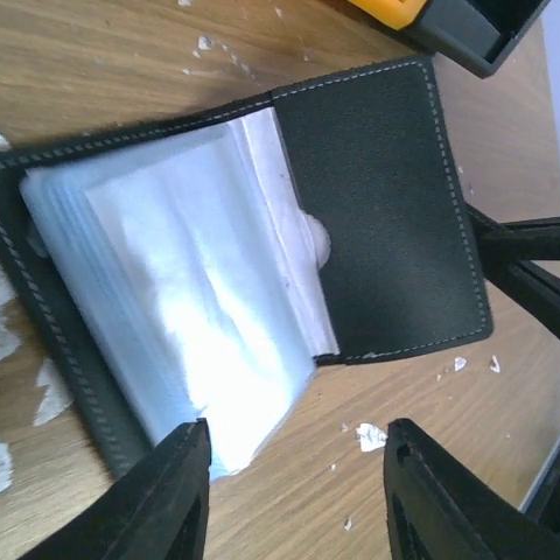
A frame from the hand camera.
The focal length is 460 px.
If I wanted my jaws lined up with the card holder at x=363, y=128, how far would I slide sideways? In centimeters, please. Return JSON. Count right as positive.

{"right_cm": 2.3}

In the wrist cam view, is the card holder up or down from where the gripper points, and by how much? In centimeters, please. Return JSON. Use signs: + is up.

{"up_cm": 5.3}

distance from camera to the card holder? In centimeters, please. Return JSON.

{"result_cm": 15.3}

